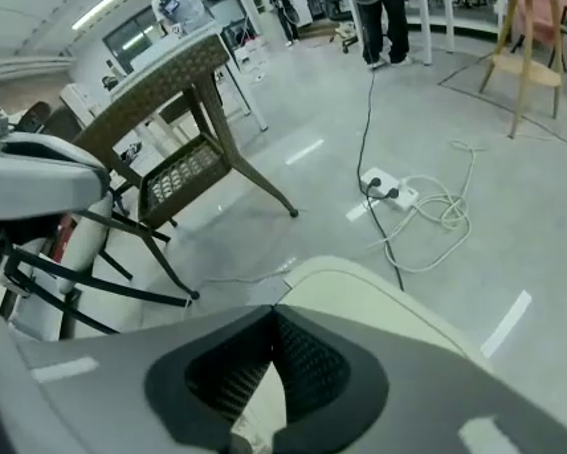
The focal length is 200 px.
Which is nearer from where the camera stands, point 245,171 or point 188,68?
point 188,68

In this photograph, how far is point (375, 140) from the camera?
873mm

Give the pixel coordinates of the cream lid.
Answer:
[391, 302]

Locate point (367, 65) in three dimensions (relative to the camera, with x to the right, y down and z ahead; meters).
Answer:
(0.796, -1.459, 1.415)

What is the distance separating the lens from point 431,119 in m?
0.807

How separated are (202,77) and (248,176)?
33.6cm

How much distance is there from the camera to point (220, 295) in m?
0.740

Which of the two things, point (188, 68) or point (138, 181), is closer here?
point (188, 68)

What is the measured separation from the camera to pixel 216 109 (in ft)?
1.423

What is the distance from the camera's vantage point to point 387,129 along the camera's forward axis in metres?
0.886

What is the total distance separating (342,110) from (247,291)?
3.847 ft

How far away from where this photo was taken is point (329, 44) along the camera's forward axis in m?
2.349

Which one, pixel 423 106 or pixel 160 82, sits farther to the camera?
pixel 423 106

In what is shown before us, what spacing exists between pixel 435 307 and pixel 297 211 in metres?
0.571

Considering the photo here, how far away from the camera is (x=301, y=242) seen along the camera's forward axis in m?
0.736

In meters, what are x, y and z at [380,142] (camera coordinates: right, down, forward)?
(0.472, -0.397, 0.853)

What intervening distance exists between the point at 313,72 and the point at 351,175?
66.97 inches

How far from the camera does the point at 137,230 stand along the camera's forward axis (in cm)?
55.5
